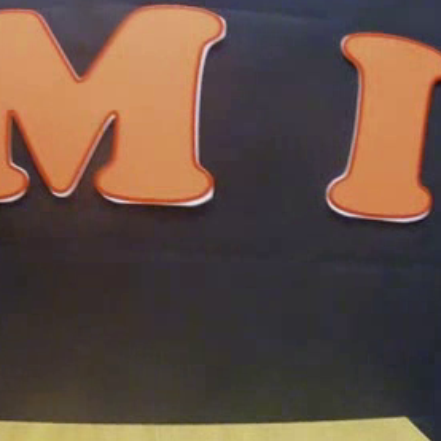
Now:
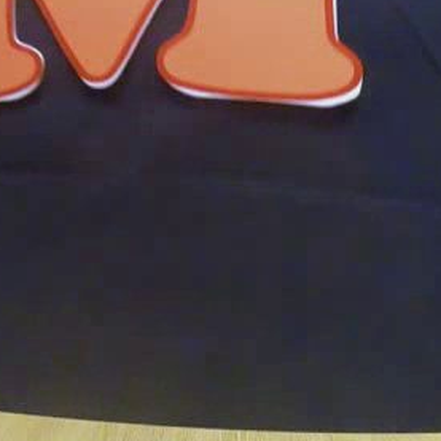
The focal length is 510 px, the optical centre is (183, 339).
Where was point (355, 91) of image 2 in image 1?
[209, 195]
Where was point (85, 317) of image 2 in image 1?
[47, 344]
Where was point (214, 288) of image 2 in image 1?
[131, 321]
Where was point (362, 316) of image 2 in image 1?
[228, 335]
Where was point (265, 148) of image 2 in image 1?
[158, 233]
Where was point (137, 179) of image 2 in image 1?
[82, 253]
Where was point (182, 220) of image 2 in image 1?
[109, 278]
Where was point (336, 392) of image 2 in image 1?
[218, 389]
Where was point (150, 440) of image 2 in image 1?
[93, 430]
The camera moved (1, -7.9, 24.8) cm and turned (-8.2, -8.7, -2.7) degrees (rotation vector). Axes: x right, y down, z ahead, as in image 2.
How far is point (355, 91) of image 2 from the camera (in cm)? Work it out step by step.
Same point in image 1: (209, 195)
Lens distortion: too large to triangulate
Depth ≈ 32.6 cm
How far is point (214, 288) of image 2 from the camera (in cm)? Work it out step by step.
Same point in image 1: (131, 321)
Lens distortion: too large to triangulate
Depth ≈ 44.3 cm
